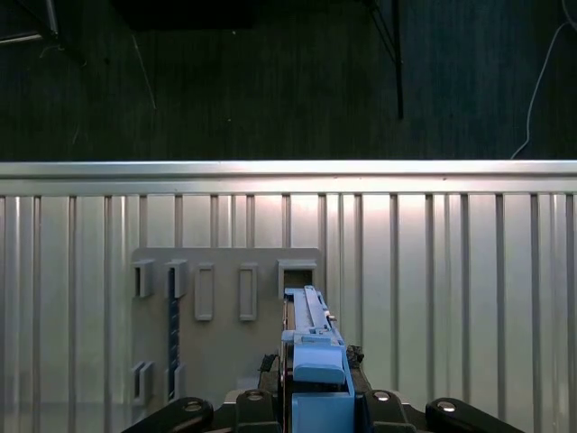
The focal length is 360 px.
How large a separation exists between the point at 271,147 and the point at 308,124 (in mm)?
148

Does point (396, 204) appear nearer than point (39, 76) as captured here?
Yes

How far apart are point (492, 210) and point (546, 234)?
6.7 cm

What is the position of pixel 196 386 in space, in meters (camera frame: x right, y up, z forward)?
(-0.100, -0.181, 0.386)

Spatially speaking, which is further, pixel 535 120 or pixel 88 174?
pixel 535 120

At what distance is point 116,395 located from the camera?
390 millimetres

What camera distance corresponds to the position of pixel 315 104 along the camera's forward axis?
1.209m

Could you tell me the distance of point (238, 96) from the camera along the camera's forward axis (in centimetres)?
120.7

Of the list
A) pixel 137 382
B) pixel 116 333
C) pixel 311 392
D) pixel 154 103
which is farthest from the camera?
pixel 154 103

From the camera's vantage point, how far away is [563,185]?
0.397 meters

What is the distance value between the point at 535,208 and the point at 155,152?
1.106 m

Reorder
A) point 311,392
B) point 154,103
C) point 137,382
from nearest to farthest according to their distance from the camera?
point 311,392
point 137,382
point 154,103

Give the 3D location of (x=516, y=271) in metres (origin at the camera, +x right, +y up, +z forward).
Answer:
(0.255, -0.058, 0.395)

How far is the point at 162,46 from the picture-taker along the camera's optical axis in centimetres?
121.0

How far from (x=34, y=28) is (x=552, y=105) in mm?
1668

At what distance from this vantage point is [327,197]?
396 millimetres

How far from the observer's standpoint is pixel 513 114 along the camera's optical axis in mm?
1231

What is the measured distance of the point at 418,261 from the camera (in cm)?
39.6

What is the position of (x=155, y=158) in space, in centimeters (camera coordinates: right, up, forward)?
(-45.0, 21.0, 120.2)

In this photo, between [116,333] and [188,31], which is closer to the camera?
[116,333]

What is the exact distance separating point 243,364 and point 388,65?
1.151 metres

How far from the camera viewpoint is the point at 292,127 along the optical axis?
1205 mm

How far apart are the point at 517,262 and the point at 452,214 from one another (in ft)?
0.297
